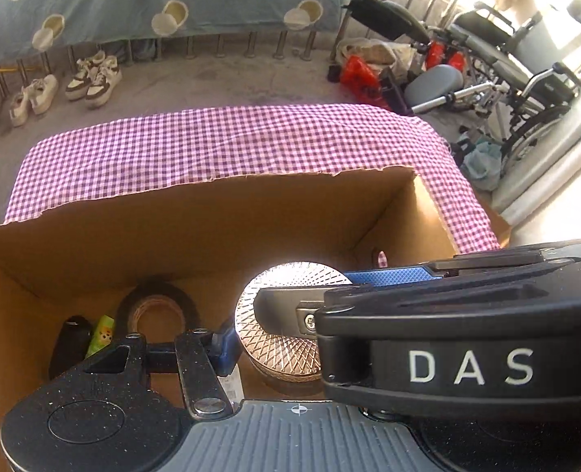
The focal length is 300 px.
Query: Work out how far pixel x=392, y=55 is from the camera's viewpoint. No need to be exact. Reply in plain English.
Result: The range from the camera to pixel x=392, y=55 is 108 cm.
Query: How far off is the concrete floor at x=227, y=79 from whoever took this picture? No need to be exact. Reply in plain English.
Result: Along the camera's viewing axis, the concrete floor at x=227, y=79 is 115 cm out.
Query: Which one is less deep in the scene, pixel x=254, y=344 or pixel x=479, y=216? Reply in plain English.
Result: Between pixel x=254, y=344 and pixel x=479, y=216, the one closer to the camera is pixel x=254, y=344.
Query: Camera distance of pixel x=447, y=7? No need to be exact. Reply in plain English.
Result: Pixel x=447, y=7 lies at roughly 105 cm from the camera.
